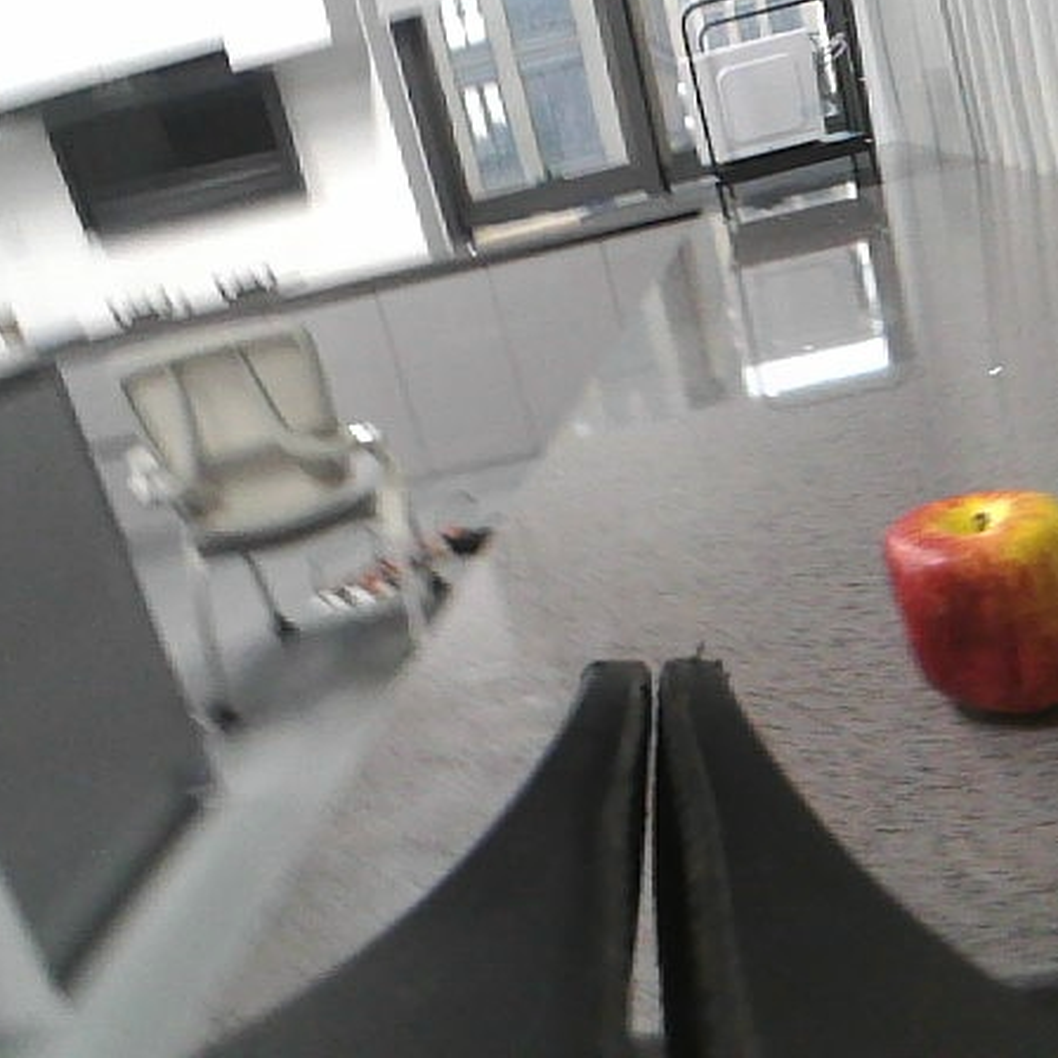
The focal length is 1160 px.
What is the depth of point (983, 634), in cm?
36.5
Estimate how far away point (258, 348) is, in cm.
262.9
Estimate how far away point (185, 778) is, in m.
2.401
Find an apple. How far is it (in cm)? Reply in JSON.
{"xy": [997, 598], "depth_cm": 36.0}
